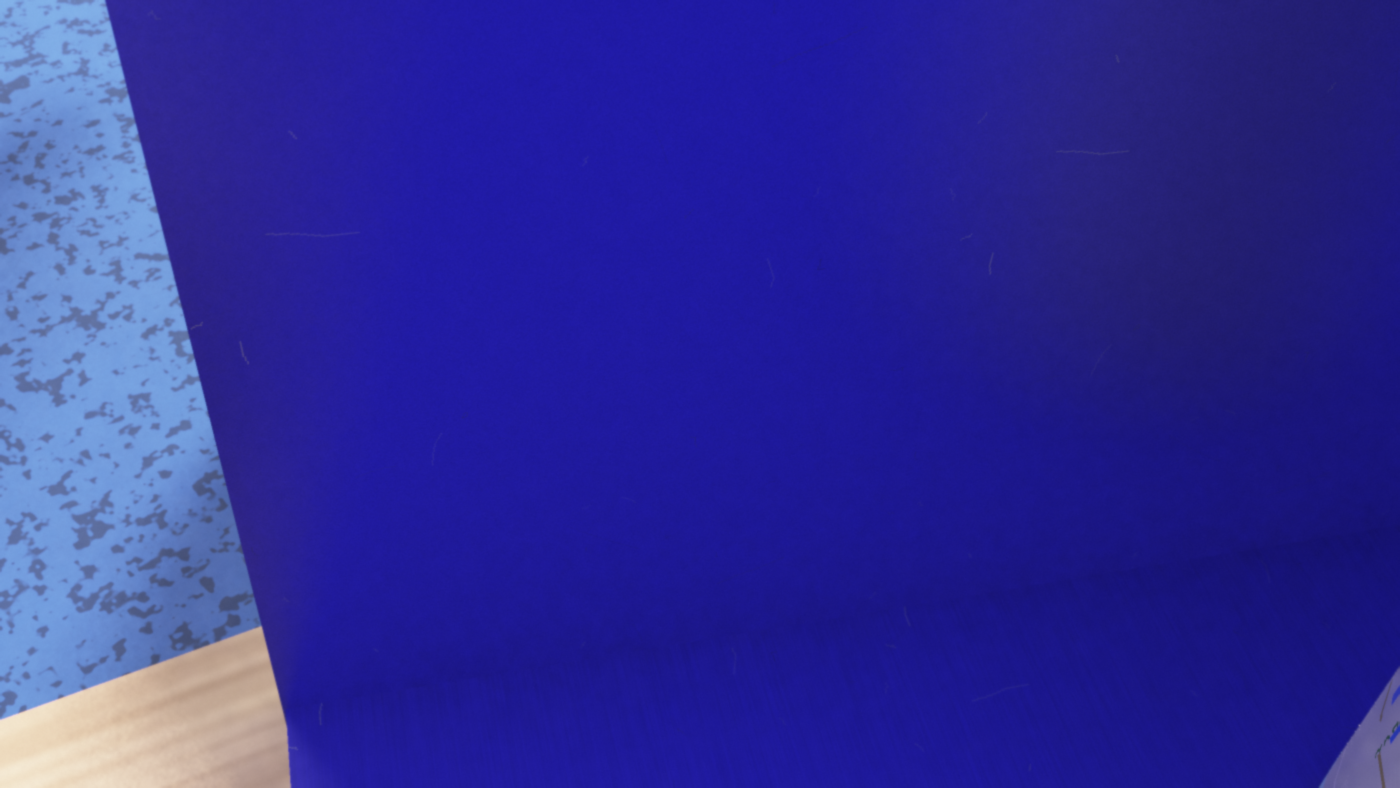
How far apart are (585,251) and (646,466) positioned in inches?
1.67

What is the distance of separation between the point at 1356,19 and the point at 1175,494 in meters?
0.091

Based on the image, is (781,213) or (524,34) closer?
(524,34)

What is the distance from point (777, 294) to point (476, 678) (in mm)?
87

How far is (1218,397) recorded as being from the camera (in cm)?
23.9

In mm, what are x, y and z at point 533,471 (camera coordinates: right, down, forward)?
(-23, 11, 214)

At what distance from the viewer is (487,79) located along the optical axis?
16.6 centimetres

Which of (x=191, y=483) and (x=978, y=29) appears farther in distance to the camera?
(x=191, y=483)

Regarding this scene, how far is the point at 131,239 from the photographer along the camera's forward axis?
32.8 centimetres

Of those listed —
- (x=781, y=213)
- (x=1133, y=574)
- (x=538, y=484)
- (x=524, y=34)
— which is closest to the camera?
(x=524, y=34)

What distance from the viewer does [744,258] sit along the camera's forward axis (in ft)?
0.637

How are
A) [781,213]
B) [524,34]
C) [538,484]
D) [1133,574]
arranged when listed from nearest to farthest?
[524,34] < [781,213] < [538,484] < [1133,574]

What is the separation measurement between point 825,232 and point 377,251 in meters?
0.055

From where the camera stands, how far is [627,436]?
21.3 cm

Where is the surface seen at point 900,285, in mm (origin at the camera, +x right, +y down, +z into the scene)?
(26, -14, 204)

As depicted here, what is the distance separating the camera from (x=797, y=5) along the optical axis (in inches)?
6.64

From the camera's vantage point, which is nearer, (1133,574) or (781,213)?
(781,213)

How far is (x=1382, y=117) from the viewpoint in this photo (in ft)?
0.665

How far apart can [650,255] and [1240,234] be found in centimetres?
8.4

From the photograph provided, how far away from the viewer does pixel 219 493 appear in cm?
28.1

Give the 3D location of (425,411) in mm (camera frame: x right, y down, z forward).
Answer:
(-36, 2, 200)

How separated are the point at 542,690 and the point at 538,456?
51mm

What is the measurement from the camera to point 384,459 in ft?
0.672
